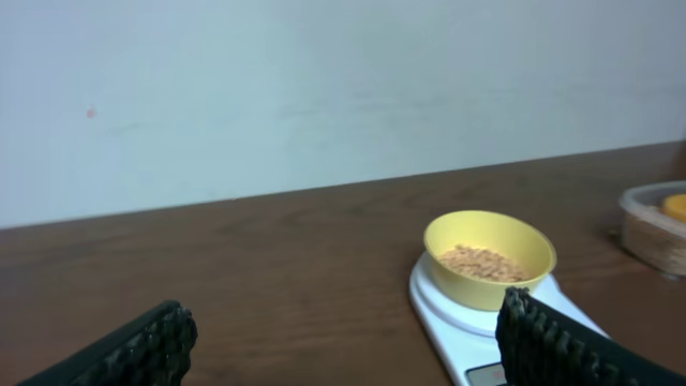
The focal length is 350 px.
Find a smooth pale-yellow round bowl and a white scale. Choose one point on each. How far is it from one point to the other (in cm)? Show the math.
Smooth pale-yellow round bowl: pixel (491, 231), depth ≈ 38.6 cm
White scale: pixel (461, 326), depth ≈ 31.8 cm
Offset in the image plane ≈ 9.8 cm
Depth offset = 38.6 − 31.8 = 6.8 cm
Total distance = √(offset in the image plane² + depth offset²) = √(9.8² + 6.8²) = 11.9 cm
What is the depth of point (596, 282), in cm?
40.7
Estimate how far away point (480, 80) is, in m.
0.64
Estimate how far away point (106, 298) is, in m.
0.39
